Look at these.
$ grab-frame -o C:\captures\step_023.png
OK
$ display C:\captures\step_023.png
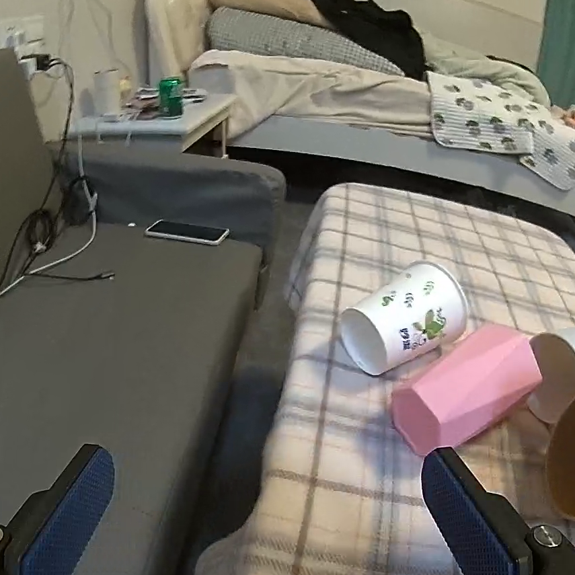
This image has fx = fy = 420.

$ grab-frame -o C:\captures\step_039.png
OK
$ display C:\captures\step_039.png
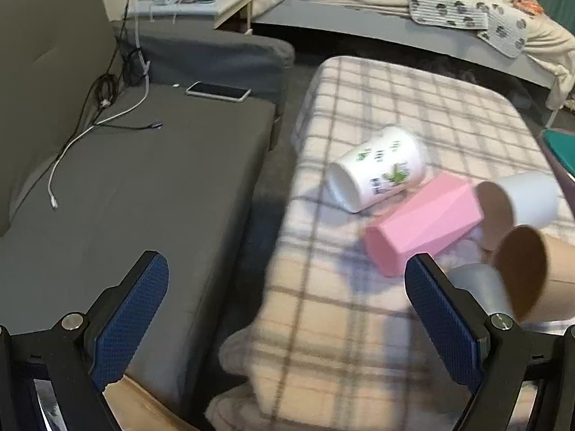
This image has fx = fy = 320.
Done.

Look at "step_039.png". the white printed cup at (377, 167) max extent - 11.0 centimeters
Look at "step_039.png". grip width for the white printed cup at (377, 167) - 5.7 centimeters
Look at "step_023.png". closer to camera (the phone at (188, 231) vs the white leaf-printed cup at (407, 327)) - the white leaf-printed cup
